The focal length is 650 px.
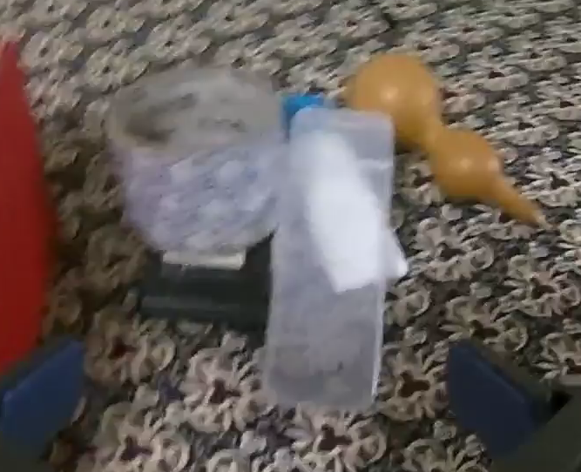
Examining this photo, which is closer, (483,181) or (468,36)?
(483,181)

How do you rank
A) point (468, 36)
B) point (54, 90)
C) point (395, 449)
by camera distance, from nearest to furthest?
point (395, 449), point (54, 90), point (468, 36)

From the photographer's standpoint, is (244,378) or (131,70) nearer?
(244,378)

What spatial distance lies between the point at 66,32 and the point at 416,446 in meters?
0.275

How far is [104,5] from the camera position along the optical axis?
0.346 metres

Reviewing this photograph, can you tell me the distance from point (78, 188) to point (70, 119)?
44 mm

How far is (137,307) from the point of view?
23.7 centimetres

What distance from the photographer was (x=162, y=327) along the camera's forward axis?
0.764 feet

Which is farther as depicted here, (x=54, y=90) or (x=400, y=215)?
(x=54, y=90)

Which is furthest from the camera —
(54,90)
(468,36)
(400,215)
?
(468,36)

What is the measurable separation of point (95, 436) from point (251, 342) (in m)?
0.065

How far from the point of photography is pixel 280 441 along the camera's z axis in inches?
8.31

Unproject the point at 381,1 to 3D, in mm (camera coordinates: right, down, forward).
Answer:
(54, -138, 362)

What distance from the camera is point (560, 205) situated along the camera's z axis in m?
0.278

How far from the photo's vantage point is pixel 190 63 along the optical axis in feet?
1.047

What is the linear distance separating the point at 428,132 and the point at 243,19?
0.128 metres

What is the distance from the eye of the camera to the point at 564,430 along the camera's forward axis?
3.21 inches

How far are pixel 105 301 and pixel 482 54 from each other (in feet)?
0.782

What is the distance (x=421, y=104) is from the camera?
0.286 meters

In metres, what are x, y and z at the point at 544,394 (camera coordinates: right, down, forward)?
(0.041, 0.026, 0.098)

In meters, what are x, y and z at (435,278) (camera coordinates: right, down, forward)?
(0.057, 0.017, 0.253)

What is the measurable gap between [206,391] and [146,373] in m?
0.022

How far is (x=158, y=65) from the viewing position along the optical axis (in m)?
0.318
